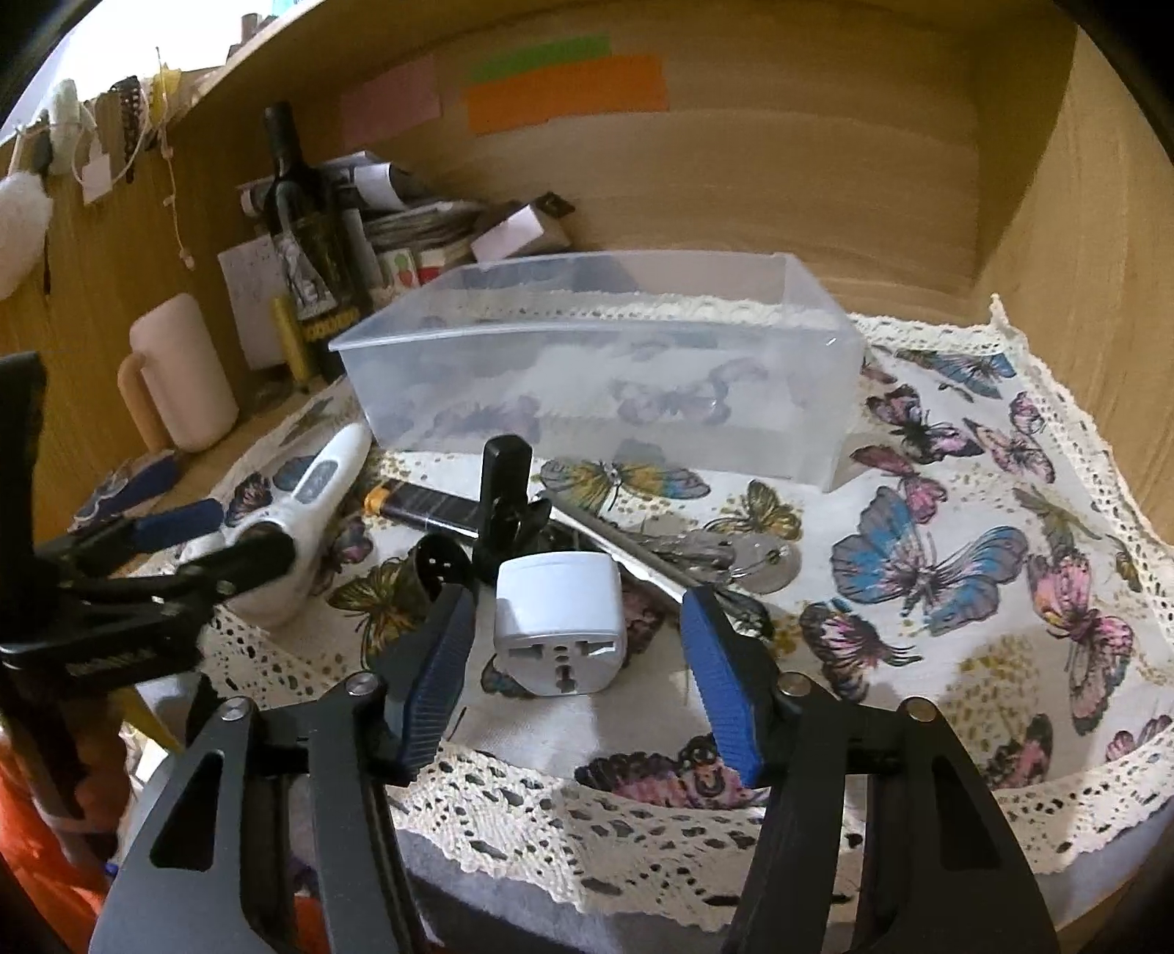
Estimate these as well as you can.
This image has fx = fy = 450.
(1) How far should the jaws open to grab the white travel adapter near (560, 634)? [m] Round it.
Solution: 0.03 m
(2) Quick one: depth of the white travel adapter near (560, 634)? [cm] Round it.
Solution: 11 cm
